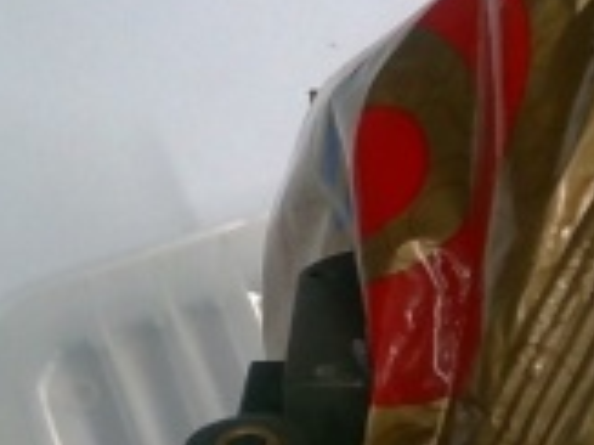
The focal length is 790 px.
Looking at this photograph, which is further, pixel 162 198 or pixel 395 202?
pixel 162 198

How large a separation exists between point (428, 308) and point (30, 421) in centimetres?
25.3

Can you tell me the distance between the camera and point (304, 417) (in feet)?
0.263

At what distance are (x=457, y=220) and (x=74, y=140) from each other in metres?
0.292

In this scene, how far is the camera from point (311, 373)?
0.268ft

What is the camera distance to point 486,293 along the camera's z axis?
70mm

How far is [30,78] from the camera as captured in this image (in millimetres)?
355

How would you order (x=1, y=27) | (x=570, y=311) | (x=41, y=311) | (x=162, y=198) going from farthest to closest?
(x=1, y=27), (x=162, y=198), (x=41, y=311), (x=570, y=311)

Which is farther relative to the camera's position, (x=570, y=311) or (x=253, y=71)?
(x=253, y=71)

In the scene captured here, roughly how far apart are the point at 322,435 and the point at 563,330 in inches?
1.09

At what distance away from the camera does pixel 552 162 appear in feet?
0.220

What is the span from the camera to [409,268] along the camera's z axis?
3.04 inches

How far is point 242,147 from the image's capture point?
0.354 metres

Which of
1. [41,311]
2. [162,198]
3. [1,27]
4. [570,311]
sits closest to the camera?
[570,311]

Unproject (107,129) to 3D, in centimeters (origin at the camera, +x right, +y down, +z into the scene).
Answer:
(-8.0, -3.9, 34.9)

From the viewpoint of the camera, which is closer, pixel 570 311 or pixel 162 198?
pixel 570 311

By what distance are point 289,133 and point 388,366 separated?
289mm

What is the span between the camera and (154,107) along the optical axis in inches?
14.04

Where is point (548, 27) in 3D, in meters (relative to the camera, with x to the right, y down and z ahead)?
(0.023, -0.018, 0.073)

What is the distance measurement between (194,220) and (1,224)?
76 millimetres

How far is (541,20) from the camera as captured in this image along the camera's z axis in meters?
0.073

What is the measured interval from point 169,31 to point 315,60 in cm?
6.8

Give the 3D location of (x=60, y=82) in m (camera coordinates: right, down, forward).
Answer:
(-0.101, -0.060, 0.355)
